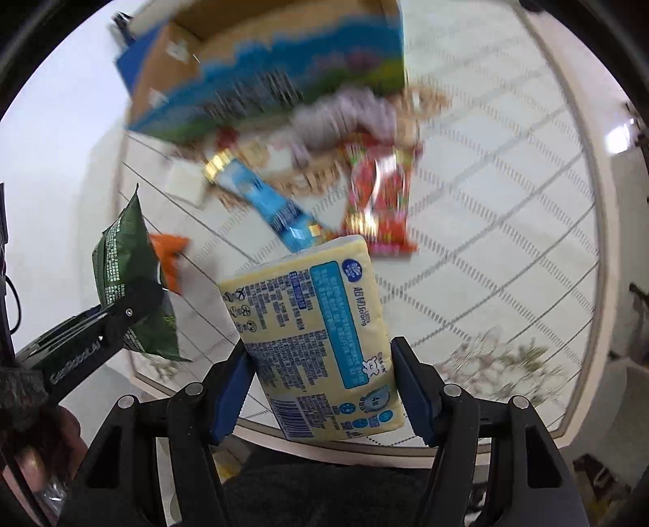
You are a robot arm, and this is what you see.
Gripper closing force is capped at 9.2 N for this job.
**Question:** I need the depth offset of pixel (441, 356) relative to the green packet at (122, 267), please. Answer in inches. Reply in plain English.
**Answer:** The extra depth of pixel (441, 356) over the green packet at (122, 267) is 3.2 in.

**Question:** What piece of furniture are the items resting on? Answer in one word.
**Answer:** Table

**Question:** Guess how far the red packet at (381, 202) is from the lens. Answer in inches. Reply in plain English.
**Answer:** Looking through the camera, the red packet at (381, 202) is about 8.1 in away.

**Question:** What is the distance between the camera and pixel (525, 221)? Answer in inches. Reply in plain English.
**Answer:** The z-distance from the camera to pixel (525, 221) is 6.9 in.

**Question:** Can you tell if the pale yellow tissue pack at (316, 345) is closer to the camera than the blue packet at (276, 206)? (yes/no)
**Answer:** Yes

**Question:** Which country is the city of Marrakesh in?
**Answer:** Morocco

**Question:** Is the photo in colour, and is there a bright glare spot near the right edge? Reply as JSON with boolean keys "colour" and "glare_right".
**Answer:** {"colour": true, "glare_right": true}

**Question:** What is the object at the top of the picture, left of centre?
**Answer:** An open cardboard box

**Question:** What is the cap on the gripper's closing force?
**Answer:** 9.2 N

